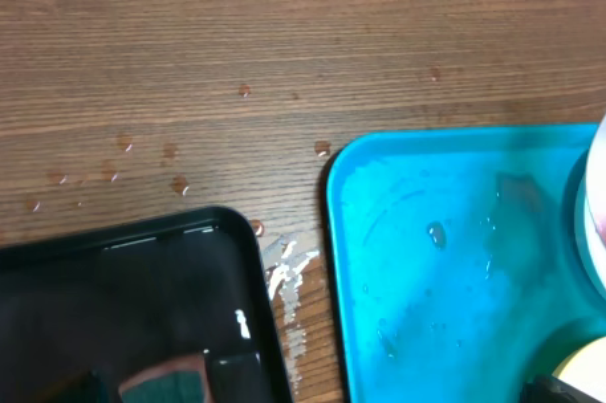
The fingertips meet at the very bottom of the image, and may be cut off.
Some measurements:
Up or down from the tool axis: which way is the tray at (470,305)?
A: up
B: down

B: down

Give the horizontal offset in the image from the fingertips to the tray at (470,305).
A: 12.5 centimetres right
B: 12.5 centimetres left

A: 12.5 centimetres right

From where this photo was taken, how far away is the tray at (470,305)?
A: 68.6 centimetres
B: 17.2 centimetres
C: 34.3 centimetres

C: 34.3 centimetres

